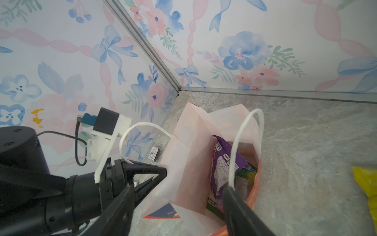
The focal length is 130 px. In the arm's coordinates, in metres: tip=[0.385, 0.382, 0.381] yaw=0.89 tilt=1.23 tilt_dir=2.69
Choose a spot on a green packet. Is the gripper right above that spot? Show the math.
Green packet: pixel (244, 178)
Where the gripper would land: (252, 223)
Gap right in the image ~ 0.021 m (as if seen from straight overhead; perspective puts the point's pixel left of the landing spot)
Gap up in the image ~ 0.077 m
Image right, in the arm's axes = (cos(yaw), sin(yaw)) = (cos(0.89), sin(0.89)) = (0.629, 0.777)
Image up, in the arm's axes = (-sin(yaw), cos(yaw)) = (-0.777, 0.629)
Move = gap right * image right + gap up * image up = 0.021 * (0.629, 0.777) + 0.077 * (-0.777, 0.629) = (-0.047, 0.065) m
Target = tip + move = (0.385, 0.382) + (-0.047, 0.065) = (0.338, 0.447) m
Length of the move = sqrt((-0.047)**2 + 0.065**2) = 0.080 m
Lined up (within 0.02 m)? 0.080 >= 0.02, so no
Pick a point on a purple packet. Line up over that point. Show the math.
Purple packet: pixel (222, 161)
Where the gripper would land: (252, 223)
Gap right in the image ~ -0.011 m
Gap up in the image ~ 0.103 m
Image right, in the arm's axes = (cos(yaw), sin(yaw)) = (cos(0.89), sin(0.89)) = (0.629, 0.777)
Image up, in the arm's axes = (-sin(yaw), cos(yaw)) = (-0.777, 0.629)
Move = gap right * image right + gap up * image up = -0.011 * (0.629, 0.777) + 0.103 * (-0.777, 0.629) = (-0.087, 0.056) m
Target = tip + move = (0.385, 0.382) + (-0.087, 0.056) = (0.298, 0.438) m
Length of the move = sqrt((-0.087)**2 + 0.056**2) = 0.103 m
Lined up before moving (within 0.02 m)? 0.103 >= 0.02, so no
